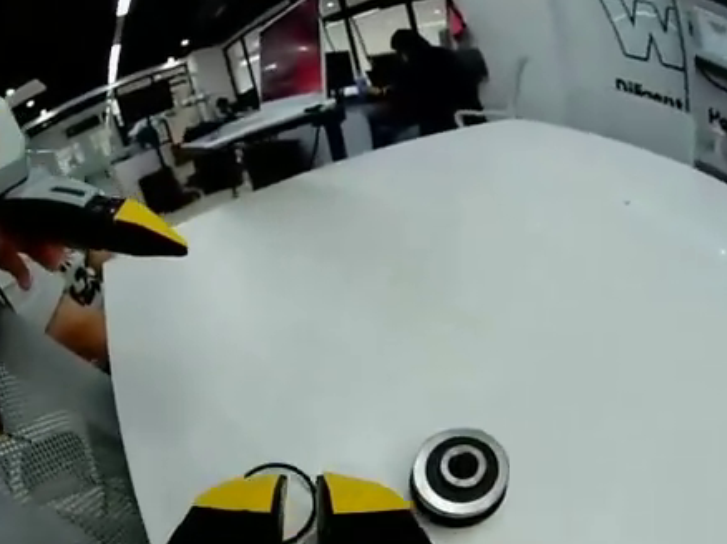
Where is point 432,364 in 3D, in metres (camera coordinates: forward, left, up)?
(0.199, -0.042, -0.053)

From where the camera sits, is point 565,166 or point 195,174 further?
point 195,174

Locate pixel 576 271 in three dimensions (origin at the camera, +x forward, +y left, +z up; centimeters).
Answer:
(26.0, -18.4, 0.4)

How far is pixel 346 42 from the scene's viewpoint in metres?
3.14

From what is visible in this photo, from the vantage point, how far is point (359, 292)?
0.27 meters

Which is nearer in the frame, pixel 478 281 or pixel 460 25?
pixel 478 281

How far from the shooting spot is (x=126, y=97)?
232.3 cm

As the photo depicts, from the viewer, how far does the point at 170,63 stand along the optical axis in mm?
3608

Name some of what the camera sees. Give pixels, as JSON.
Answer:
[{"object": "ring", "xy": [273, 471]}]

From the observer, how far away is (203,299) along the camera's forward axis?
28.7 cm

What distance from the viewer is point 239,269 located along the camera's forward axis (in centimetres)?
32.5

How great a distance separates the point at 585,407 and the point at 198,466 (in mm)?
212

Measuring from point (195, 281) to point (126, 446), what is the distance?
7.60 inches

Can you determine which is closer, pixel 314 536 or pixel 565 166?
pixel 314 536

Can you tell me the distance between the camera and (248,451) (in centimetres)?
15.7

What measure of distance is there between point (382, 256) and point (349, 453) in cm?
19.1

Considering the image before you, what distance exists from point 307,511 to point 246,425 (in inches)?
2.52

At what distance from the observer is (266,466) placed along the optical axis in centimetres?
14.9
